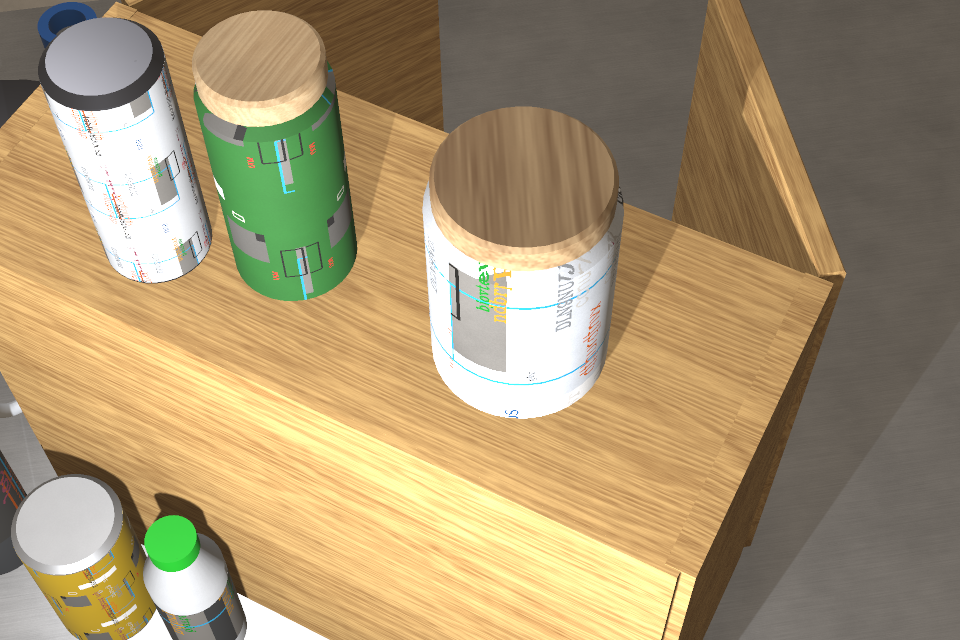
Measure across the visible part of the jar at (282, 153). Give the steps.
Real span ≈ 5.8 cm
Edges: (212, 171), (342, 139)
Span in pixels = sqrt((342 - 212)^2 + (171 - 139)^2) = 134 px
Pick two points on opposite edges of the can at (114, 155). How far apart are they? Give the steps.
Real span ≈ 5.2 cm
Edges: (73, 169), (185, 131)
Span in pixels = sqrt((185 - 73)^2 + (169 - 131)^2) = 118 px
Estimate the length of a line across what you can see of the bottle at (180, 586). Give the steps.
Real span ≈ 4.7 cm
Edges: (151, 598), (227, 569)
Span in pixels = sqrt((227 - 151)^2 + (598 - 569)^2) = 81 px
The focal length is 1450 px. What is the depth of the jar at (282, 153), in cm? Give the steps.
Distance from the camera = focal length * real span / span in pixels = 1450 * 5.8 / 134 = 62.8 cm
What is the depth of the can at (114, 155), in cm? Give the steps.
Distance from the camera = focal length * real span / span in pixels = 1450 * 5.2 / 118 = 63.9 cm
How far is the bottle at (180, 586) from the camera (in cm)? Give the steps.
Distance from the camera = focal length * real span / span in pixels = 1450 * 4.7 / 81 = 84.1 cm
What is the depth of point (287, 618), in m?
0.953
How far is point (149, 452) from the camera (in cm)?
82.7
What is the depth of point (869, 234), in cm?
112.3
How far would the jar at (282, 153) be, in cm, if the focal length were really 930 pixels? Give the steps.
Distance from the camera = focal length * real span / span in pixels = 930 * 5.8 / 134 = 40.3 cm
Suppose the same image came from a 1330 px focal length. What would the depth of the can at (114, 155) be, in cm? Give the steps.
Distance from the camera = focal length * real span / span in pixels = 1330 * 5.2 / 118 = 58.6 cm
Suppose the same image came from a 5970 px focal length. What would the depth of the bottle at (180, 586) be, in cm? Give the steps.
Distance from the camera = focal length * real span / span in pixels = 5970 * 4.7 / 81 = 346.4 cm
